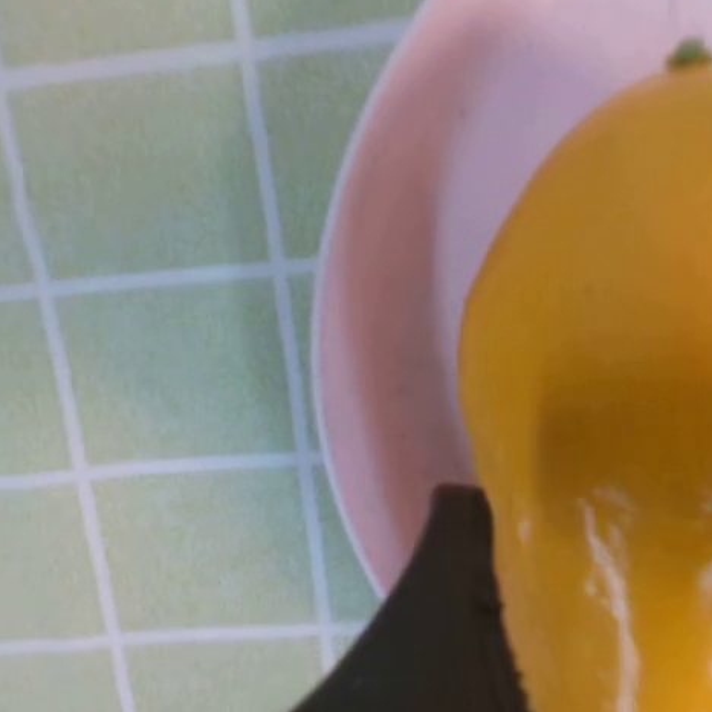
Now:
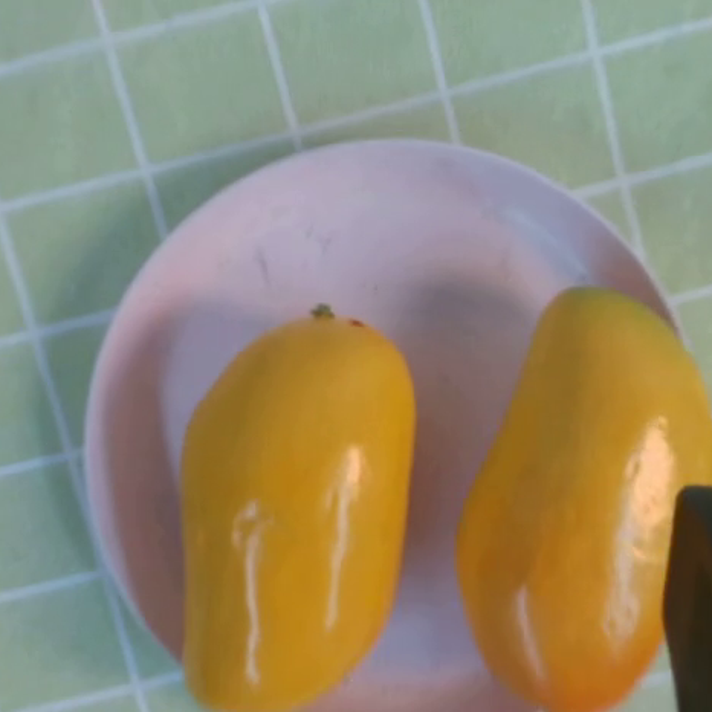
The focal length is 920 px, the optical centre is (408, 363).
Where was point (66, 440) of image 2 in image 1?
[275, 243]
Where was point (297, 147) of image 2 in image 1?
out of view
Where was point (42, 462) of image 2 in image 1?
[234, 273]
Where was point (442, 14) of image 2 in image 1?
out of view
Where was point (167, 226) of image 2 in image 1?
out of view
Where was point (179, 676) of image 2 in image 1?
hidden
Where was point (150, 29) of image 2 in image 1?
out of view
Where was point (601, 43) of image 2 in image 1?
out of view
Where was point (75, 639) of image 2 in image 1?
[250, 548]
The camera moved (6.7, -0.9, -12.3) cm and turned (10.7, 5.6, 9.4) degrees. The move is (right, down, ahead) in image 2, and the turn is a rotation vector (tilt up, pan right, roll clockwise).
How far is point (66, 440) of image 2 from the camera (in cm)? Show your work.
Match in image 1: (275, 243)
Lens distortion: small
Corrected for the turn = (275, 243) rotated by (-10.7, -5.6, -9.4) degrees = (179, 445)
Parallax in x = 179 - 66 = 113 px
Pixels from centre = 179 - 408 = -229 px
Depth = (focal length × move right - pixels from centre × move ahead) / parallax = (920 × 6.7 - (-229) × (-12.3)) / 113 = (6164 - 2816.7) / 113 = 3347.3 / 113 = 29.6 cm
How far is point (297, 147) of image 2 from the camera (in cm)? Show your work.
Match in image 1: out of view, so can't triangulate
Estimated depth ≈ 29.5 cm
